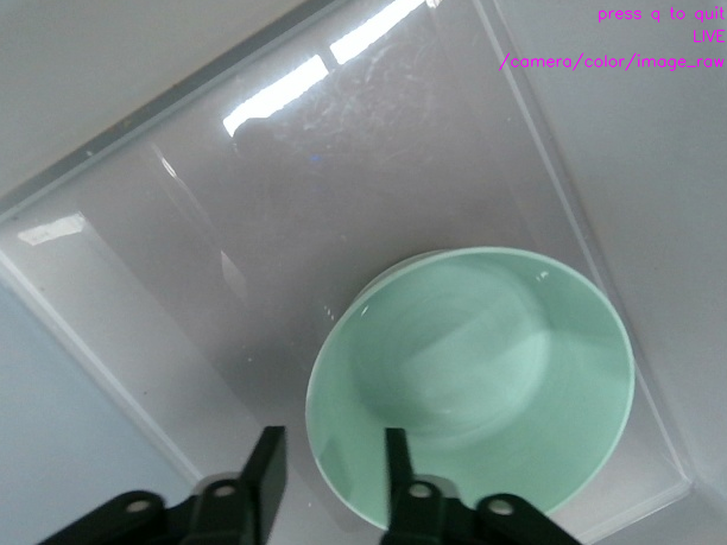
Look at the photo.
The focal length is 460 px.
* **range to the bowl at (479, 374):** 21.3 centimeters
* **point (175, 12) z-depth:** 15.8 centimeters
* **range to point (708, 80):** 18.4 centimeters
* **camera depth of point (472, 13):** 16.9 centimeters
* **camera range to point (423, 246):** 19.3 centimeters
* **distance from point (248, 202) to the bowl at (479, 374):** 12.8 centimeters
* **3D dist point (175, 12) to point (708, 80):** 20.5 centimeters
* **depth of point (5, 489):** 19.9 centimeters
